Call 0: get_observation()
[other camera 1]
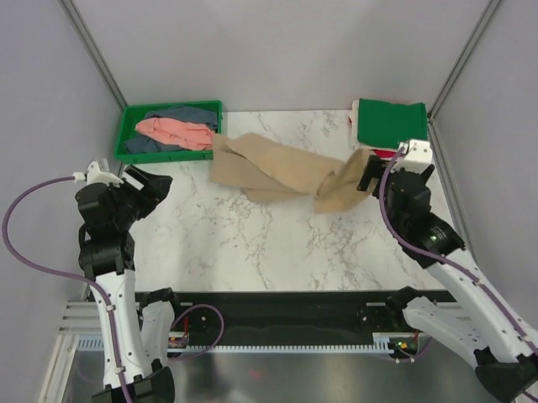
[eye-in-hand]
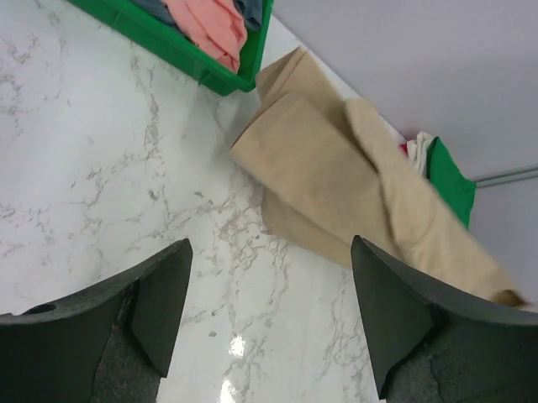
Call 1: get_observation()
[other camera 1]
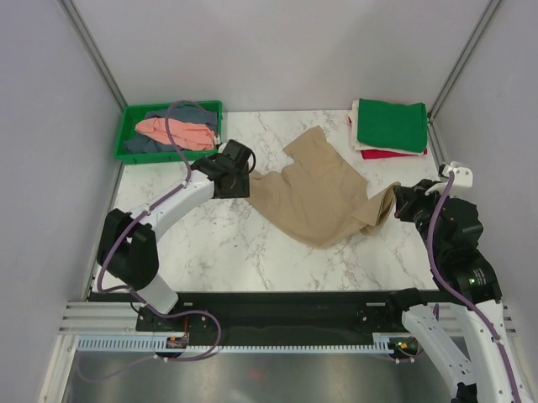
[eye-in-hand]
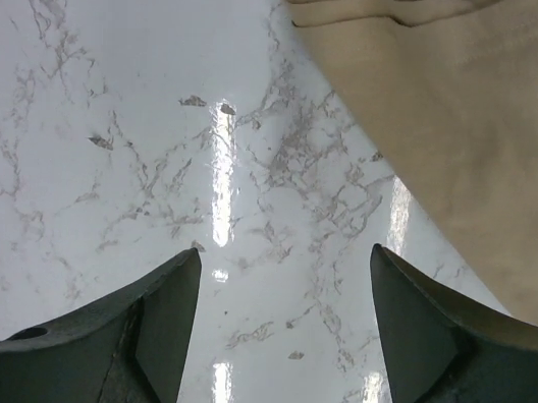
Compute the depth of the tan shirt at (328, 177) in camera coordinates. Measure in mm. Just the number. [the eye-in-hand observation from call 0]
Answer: 389
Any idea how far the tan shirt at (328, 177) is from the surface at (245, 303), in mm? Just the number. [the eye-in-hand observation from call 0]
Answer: 213
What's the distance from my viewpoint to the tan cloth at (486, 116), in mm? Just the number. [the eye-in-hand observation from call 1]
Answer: 208
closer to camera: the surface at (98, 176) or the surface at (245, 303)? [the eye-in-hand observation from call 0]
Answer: surface at (98, 176)
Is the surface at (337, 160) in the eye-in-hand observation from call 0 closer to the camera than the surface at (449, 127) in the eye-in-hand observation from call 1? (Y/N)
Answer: N.
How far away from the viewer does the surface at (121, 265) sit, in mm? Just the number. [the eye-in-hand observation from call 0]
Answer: 365
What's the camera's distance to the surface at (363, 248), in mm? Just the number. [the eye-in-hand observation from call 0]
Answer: 129
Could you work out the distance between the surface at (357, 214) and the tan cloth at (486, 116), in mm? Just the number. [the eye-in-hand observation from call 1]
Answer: 90
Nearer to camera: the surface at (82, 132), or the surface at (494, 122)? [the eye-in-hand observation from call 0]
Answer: surface at (82, 132)
